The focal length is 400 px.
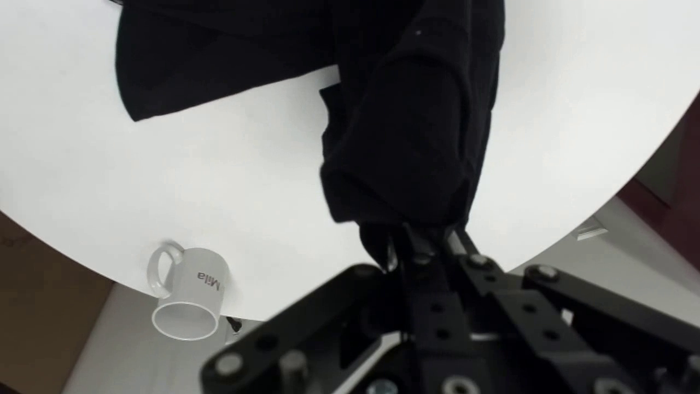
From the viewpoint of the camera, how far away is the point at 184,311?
1.817 ft

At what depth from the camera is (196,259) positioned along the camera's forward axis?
57.2 centimetres

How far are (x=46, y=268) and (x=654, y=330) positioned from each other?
1509 millimetres

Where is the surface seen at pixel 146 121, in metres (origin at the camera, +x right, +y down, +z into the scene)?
(-0.232, -0.087, 0.455)

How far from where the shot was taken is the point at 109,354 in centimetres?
122.4

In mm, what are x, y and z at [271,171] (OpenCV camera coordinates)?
(-102, -34, 511)

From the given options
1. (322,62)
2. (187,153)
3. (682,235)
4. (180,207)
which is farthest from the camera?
(682,235)

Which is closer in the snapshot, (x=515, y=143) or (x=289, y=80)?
(x=289, y=80)

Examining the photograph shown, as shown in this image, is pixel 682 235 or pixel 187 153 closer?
pixel 187 153

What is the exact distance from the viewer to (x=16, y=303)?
1.10 metres

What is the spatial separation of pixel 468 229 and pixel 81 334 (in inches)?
51.20

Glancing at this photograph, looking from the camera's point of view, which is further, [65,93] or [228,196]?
[228,196]

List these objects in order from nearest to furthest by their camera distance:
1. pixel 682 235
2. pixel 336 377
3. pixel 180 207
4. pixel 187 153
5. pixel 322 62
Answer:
pixel 336 377 < pixel 322 62 < pixel 187 153 < pixel 180 207 < pixel 682 235

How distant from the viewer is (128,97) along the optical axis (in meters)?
0.43

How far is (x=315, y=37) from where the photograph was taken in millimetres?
408

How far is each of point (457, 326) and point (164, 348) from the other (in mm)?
1288

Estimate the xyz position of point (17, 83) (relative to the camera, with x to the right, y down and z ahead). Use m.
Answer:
(-0.347, -0.119, 0.417)

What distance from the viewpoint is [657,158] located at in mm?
821

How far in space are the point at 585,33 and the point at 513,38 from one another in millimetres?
80

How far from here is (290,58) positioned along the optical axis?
1.375 ft

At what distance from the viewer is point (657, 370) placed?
9.6 centimetres

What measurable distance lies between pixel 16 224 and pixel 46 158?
93.0cm

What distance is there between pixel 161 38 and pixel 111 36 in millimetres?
50
